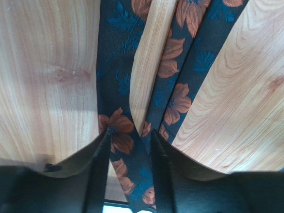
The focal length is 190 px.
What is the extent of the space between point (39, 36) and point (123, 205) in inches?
7.69

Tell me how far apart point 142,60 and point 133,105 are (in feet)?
0.142

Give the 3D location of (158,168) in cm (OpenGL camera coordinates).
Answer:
(0.9, -3.4, -10.6)

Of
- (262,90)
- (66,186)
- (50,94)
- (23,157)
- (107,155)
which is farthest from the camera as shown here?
(23,157)

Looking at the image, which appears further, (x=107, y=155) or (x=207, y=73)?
(x=207, y=73)

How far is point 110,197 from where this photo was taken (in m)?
0.265

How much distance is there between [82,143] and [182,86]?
0.375 feet

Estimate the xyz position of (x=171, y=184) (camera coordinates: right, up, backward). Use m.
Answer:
(0.011, -0.029, -0.072)

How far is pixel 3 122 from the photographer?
0.164m

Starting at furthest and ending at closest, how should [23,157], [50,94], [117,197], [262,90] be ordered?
[117,197]
[23,157]
[262,90]
[50,94]

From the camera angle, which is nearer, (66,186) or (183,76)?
(66,186)

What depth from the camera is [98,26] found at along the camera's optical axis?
12.0cm

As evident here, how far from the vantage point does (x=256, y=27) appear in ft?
0.436

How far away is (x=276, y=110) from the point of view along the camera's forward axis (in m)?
0.192

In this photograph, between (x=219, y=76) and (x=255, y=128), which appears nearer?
(x=219, y=76)

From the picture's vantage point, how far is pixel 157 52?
13.6 cm

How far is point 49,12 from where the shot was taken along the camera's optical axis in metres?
0.111

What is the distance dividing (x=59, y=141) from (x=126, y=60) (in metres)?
0.112

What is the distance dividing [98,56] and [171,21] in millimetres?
53

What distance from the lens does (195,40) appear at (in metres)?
0.132

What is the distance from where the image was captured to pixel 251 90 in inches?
6.72

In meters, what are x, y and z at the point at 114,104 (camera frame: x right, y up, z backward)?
(-0.023, 0.001, -0.155)

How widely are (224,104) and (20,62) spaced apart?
16.9cm
